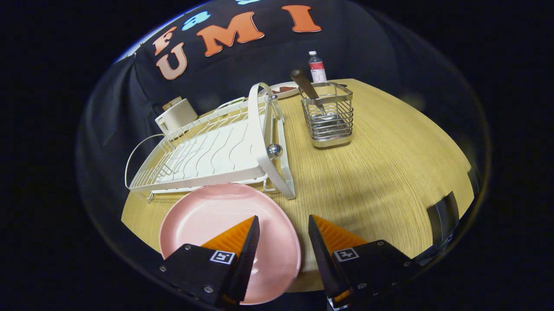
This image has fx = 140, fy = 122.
<question>What's the distance from my viewpoint to the round pink plate at column 208, row 220? Tell me briefly.</question>
<answer>That's 18.0 centimeters.</answer>
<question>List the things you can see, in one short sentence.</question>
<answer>I can see a pink plate, a white dish rack, a metal wire holder with a utensil in it, a bottle, a wooden table, colourful letters and two gripper fingers.</answer>
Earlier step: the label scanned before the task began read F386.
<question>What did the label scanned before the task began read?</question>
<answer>The label read F386.</answer>
<question>Along the viewing direction, how far away is point column 190, row 169? Tell me briefly.</question>
<answer>About 29.9 centimeters.</answer>
<question>Report the depth value at point column 226, row 200. Tell me briefly.</question>
<answer>Roughly 20.0 centimeters.</answer>
<question>Let me know the depth of the pale wooden table at column 389, row 172. Tell me briefly.</question>
<answer>Approximately 16.1 centimeters.</answer>
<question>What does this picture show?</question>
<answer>A fisheye view shows a gripper reaching over kitchen items on a wooden table, with a dark backdrop and colourful letters behind it.</answer>
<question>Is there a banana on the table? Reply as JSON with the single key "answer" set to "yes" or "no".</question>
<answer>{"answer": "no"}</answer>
